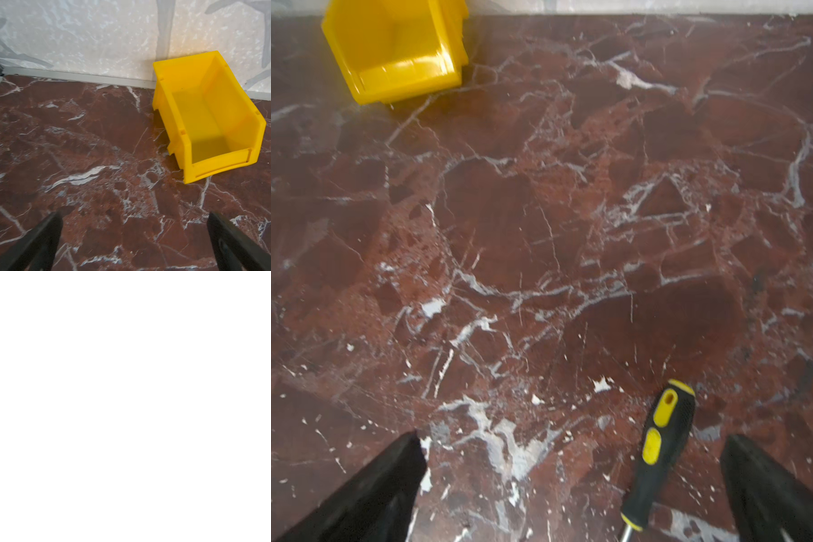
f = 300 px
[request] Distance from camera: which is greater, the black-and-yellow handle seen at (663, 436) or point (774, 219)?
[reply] point (774, 219)
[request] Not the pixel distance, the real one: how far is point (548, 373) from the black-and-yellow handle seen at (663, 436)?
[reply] approximately 9.0 cm
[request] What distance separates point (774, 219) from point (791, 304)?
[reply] approximately 6.8 cm
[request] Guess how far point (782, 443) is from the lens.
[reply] approximately 18.2 cm
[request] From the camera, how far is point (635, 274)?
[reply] approximately 24.4 cm
